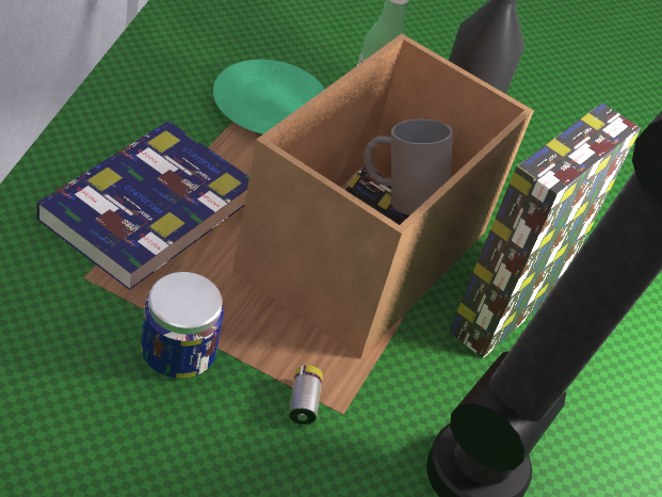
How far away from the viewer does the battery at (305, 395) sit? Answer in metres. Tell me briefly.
1.28 meters.
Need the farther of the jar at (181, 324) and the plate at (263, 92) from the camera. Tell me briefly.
Farther: the plate
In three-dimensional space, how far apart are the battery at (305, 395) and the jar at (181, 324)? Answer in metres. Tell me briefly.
0.16 meters or so.
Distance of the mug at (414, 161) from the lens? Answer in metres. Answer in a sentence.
It's about 1.39 meters away.
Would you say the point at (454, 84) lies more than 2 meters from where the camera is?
No.
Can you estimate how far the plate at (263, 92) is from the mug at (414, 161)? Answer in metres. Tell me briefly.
Roughly 0.37 meters in a straight line.
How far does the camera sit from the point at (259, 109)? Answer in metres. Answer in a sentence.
I'd say 1.64 meters.
